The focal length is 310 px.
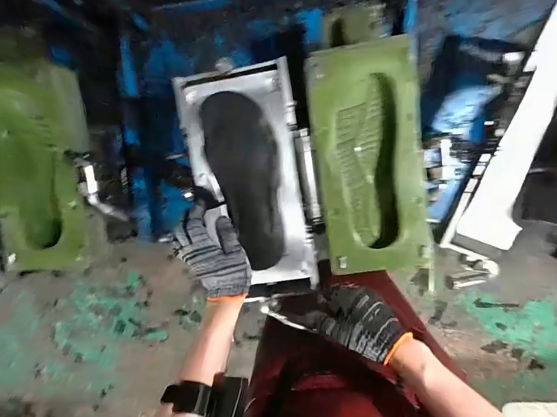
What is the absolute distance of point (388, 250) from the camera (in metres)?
0.533

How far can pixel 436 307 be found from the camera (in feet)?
4.385

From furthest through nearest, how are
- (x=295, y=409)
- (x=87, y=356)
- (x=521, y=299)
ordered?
(x=87, y=356) → (x=521, y=299) → (x=295, y=409)

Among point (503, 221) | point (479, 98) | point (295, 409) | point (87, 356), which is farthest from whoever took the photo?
point (87, 356)

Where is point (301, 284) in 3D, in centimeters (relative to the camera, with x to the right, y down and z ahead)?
(4.5, 14.6, 59.2)

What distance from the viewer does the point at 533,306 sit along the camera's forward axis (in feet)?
4.544

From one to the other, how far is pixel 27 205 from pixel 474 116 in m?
0.977

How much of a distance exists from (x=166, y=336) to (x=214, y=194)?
4.598ft

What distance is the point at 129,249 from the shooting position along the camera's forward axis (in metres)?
1.448

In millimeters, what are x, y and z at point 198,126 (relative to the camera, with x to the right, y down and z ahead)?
(-140, -143, 534)

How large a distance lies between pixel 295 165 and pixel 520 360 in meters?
1.604

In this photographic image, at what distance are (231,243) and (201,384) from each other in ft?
0.633

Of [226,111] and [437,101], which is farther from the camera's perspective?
[437,101]

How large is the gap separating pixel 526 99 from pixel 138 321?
1.706m

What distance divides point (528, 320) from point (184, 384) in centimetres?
162.3

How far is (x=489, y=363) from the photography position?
4.594 ft

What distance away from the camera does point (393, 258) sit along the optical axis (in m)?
0.531

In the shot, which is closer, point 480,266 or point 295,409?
point 295,409

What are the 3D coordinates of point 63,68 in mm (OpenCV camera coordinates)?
(-384, -250, 547)

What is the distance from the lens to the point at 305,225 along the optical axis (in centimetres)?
52.8

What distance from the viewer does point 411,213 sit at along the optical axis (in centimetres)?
51.9

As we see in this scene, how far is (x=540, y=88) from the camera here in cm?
47.0
